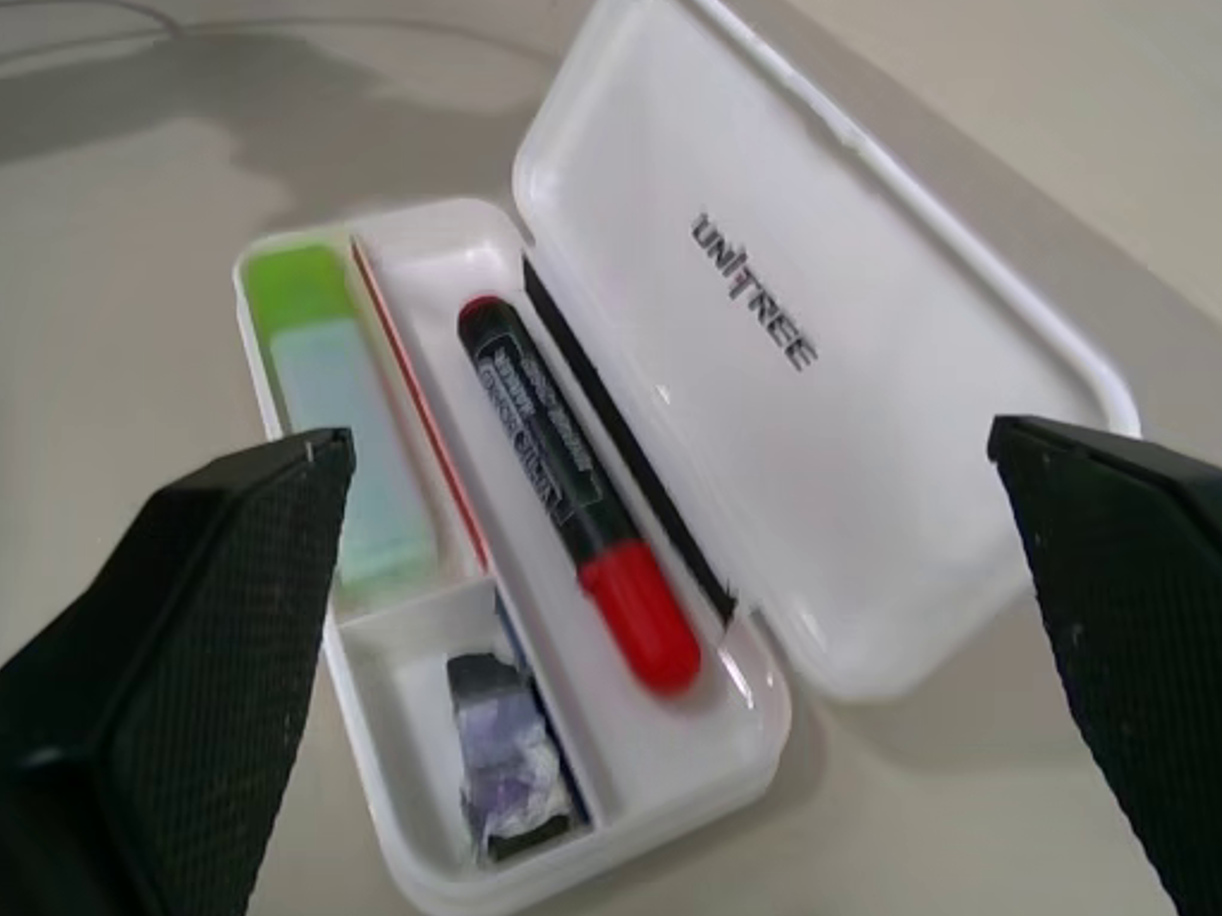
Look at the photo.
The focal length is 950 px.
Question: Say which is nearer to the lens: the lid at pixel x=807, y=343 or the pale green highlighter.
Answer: the lid

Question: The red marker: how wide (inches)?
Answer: roughly 0.7 in

